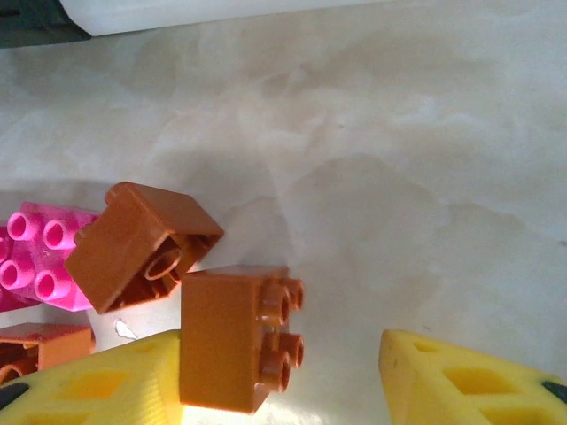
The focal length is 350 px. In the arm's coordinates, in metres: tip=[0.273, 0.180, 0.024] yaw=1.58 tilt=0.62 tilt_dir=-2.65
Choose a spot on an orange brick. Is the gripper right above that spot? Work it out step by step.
Orange brick: at (230, 342)
Spot straight below the gripper: (286, 347)
Offset right in the image ≈ -0.007 m
Offset up in the image ≈ 0.005 m
Image right, in the arm's axes = (cos(yaw), sin(yaw)) = (cos(1.58), sin(1.58)) = (-0.009, 1.000)
Image up, in the arm's axes = (-sin(yaw), cos(yaw)) = (-1.000, -0.009)
Move = offset right × image right + offset up × image up = -0.007 × (-0.009, 1.000) + 0.005 × (-1.000, -0.009) = (-0.005, -0.007) m
New position = tip + move = (0.273, 0.180) + (-0.005, -0.007) = (0.268, 0.173) m
Length of the move = √((-0.005)² + (-0.007)²) = 0.009 m
Lined up (within 0.02 m)? 0.009 < 0.02, so yes
